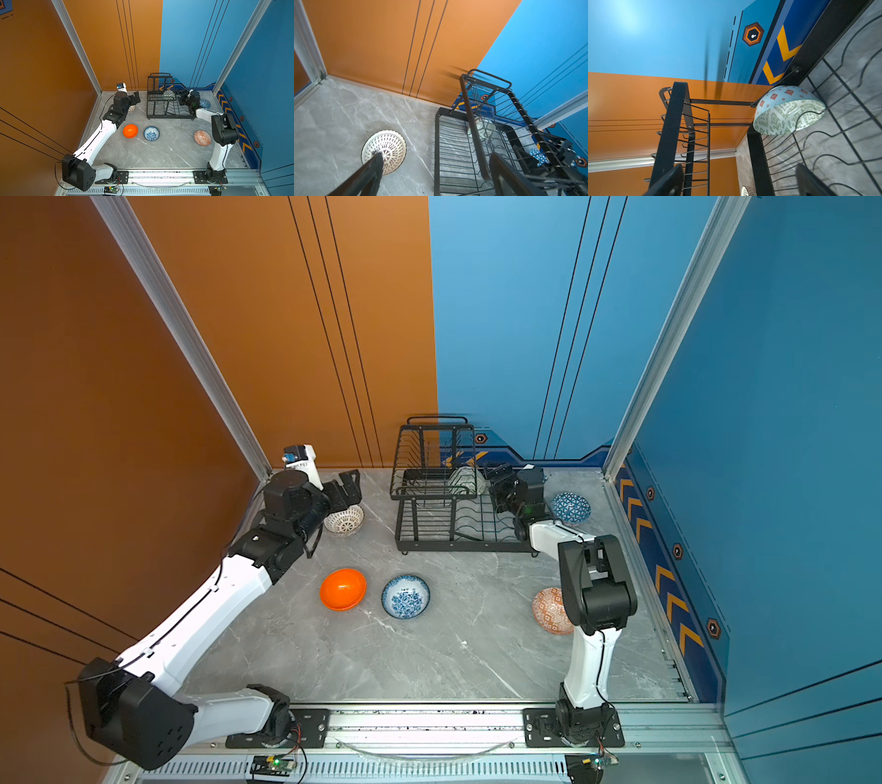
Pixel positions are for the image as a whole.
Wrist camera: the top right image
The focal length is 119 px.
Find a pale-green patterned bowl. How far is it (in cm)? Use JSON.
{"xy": [788, 111], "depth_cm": 25.8}
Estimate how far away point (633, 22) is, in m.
0.209
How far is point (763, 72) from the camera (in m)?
0.341
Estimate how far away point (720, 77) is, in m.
0.332
